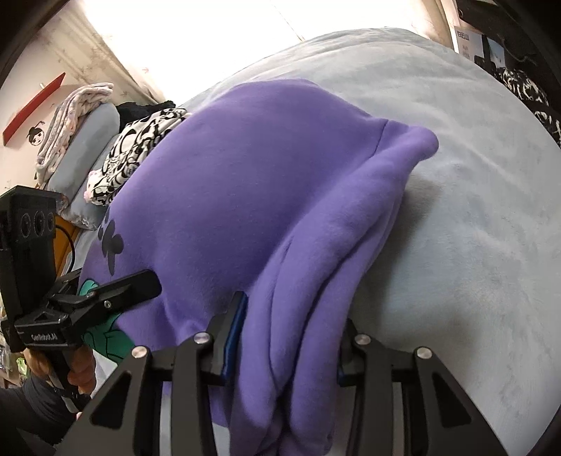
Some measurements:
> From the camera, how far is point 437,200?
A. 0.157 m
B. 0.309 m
A. 0.157 m
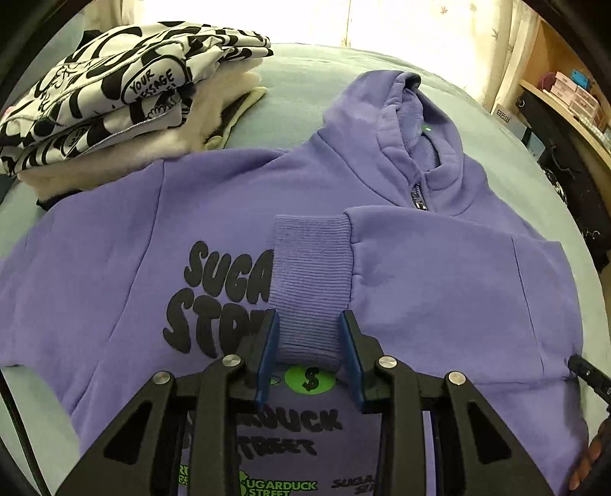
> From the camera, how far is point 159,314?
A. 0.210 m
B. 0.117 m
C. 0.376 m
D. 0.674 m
B. 0.117 m
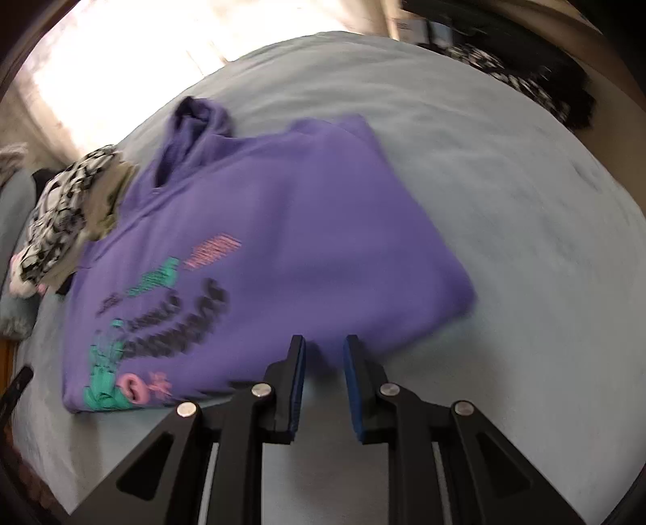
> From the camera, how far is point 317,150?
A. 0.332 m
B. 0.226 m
B. 0.226 m
